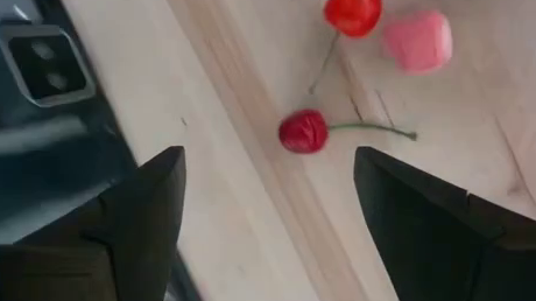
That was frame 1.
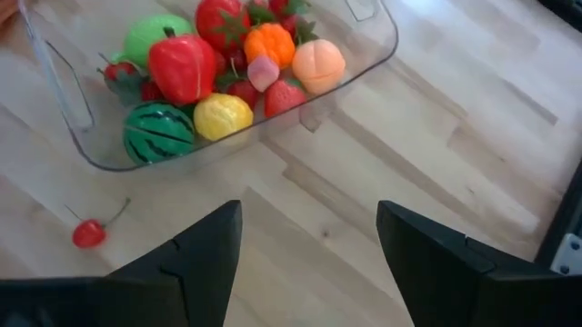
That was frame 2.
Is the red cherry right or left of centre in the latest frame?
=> left
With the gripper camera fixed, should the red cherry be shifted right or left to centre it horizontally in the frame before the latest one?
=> left
